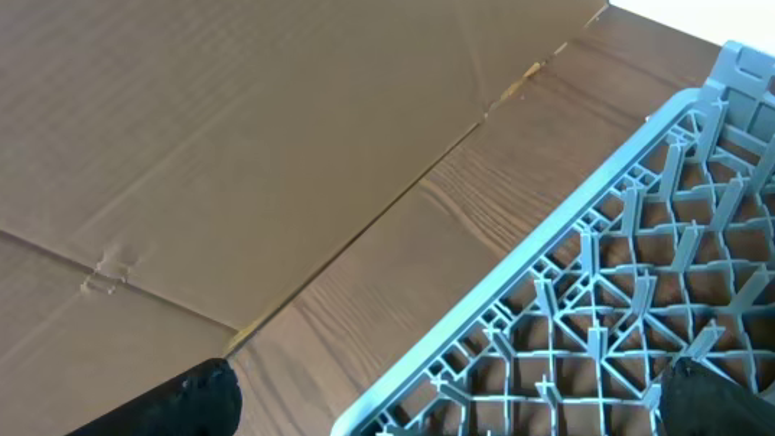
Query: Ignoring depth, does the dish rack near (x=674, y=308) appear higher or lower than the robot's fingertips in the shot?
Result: The dish rack near (x=674, y=308) is higher in the shot.
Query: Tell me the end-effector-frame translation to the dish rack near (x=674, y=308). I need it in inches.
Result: The gripper should go 7.6 inches right, 6.5 inches down and 9.9 inches forward.
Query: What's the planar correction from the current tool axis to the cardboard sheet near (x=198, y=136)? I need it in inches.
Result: Go 7.3 inches left and 1.0 inches down.
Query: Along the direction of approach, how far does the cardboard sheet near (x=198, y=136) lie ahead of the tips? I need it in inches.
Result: About 10.7 inches along the axis.
